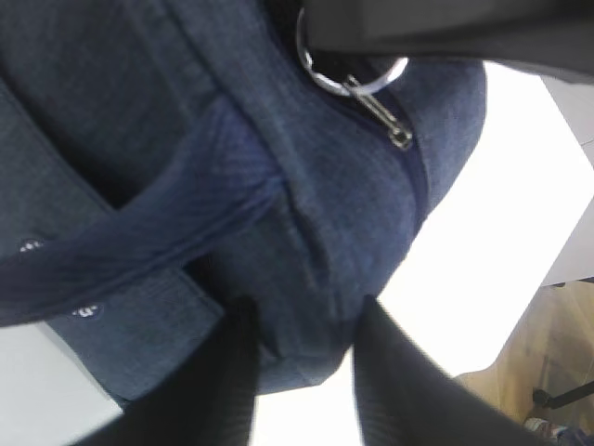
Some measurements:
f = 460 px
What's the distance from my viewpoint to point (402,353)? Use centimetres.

8.7 centimetres

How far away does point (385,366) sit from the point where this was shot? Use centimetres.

8.3 centimetres

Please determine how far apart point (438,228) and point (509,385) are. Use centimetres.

161.8 centimetres

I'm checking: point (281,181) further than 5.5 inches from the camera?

no

